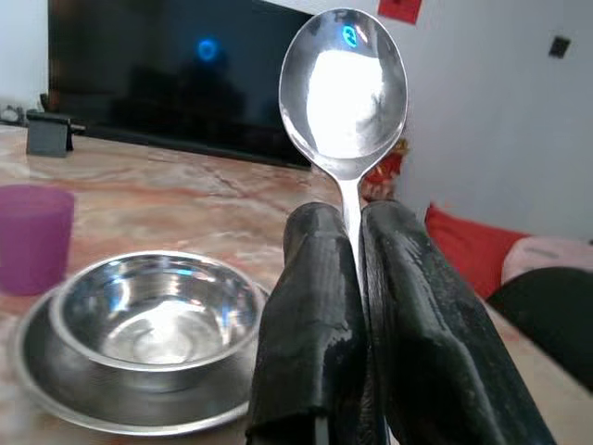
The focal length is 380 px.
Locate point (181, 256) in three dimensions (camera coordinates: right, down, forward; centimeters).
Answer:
(-9.9, 2.9, 31.8)

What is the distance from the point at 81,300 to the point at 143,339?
0.052 metres

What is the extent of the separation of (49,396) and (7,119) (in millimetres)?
1611

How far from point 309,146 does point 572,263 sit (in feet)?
3.291

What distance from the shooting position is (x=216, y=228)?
523 mm

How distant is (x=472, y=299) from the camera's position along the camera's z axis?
64 mm

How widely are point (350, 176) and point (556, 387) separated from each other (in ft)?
1.238

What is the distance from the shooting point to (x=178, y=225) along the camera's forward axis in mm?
507

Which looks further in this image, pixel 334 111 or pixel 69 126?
pixel 69 126

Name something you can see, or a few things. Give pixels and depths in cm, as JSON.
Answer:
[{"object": "bowl", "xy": [153, 311], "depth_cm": 29.4}, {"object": "cup", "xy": [33, 235], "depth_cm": 28.3}]

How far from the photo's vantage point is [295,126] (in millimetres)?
123

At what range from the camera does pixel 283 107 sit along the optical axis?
124mm

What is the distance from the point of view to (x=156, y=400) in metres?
0.207

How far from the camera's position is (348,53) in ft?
0.401

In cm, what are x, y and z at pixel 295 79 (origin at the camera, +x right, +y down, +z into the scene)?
(-0.1, -4.8, 12.4)

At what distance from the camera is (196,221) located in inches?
20.99

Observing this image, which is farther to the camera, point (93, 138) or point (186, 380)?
point (93, 138)

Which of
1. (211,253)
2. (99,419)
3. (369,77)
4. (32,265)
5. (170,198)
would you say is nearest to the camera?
(369,77)
